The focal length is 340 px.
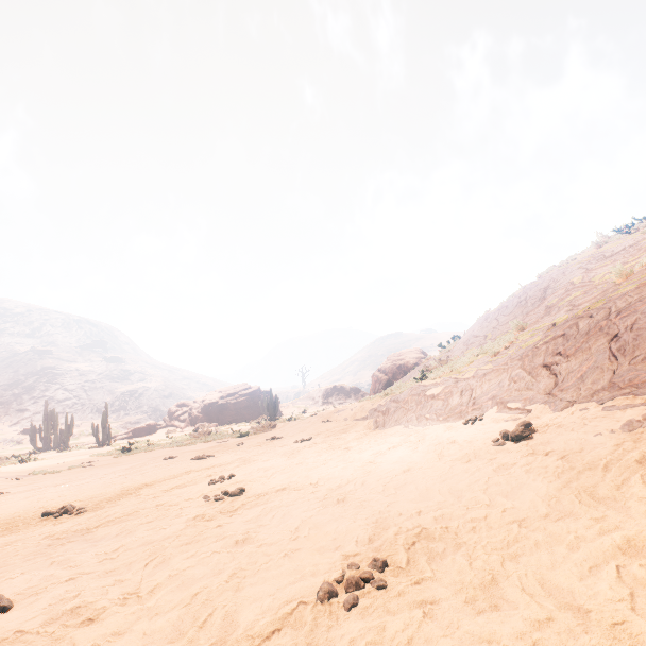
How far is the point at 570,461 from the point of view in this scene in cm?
379

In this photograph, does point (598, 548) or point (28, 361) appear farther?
point (28, 361)

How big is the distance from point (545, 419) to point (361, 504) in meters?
3.52

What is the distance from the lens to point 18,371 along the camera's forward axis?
71.2 m

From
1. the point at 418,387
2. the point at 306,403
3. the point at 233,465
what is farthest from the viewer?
the point at 306,403

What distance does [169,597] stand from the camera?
249cm

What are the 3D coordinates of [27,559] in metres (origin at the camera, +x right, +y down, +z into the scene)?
(-3.31, 2.65, 3.73)

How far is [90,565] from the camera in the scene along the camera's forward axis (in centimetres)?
328

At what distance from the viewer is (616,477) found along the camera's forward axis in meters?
3.18

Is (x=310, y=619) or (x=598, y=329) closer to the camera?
(x=310, y=619)

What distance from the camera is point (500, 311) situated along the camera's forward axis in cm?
1368

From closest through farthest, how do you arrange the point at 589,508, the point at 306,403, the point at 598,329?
the point at 589,508
the point at 598,329
the point at 306,403

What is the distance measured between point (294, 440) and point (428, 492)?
7391 millimetres

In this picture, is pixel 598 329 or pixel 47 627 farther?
pixel 598 329

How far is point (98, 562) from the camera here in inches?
132

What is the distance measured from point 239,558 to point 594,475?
11.4ft

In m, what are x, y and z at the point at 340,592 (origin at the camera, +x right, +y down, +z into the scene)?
(0.12, 1.84, 2.30)

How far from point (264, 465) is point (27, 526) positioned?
4.05m

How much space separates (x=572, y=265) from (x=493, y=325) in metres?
3.42

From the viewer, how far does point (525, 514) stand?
9.92ft

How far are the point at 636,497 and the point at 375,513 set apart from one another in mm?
2269

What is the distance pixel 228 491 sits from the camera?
5.44m

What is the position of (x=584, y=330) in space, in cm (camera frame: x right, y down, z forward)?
(496, 17, 651)
